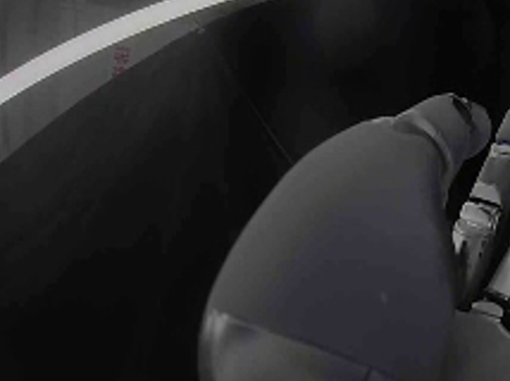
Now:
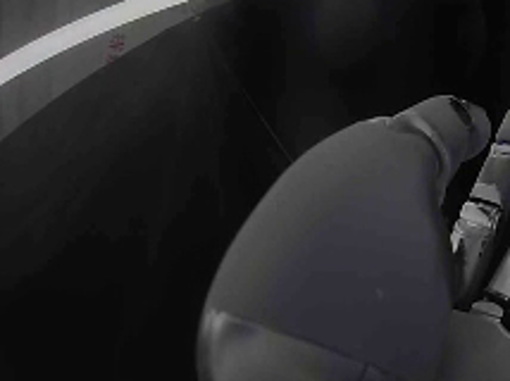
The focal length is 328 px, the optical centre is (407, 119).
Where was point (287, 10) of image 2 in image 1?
[291, 18]
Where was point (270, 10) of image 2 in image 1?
[274, 19]
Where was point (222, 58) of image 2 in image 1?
[227, 68]
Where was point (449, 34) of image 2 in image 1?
[454, 37]
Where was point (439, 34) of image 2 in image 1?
[444, 38]
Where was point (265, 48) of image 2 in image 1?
[270, 57]
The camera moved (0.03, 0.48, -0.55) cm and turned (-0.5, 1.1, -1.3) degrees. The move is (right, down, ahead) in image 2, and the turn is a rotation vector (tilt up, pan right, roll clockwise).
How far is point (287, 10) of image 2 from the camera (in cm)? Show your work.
In image 1: (291, 18)
Lens distortion: too large to triangulate
Estimated depth ~ 102.7 cm
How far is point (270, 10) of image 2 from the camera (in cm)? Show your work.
In image 1: (274, 19)
Lens distortion: too large to triangulate
Estimated depth ~ 99.6 cm
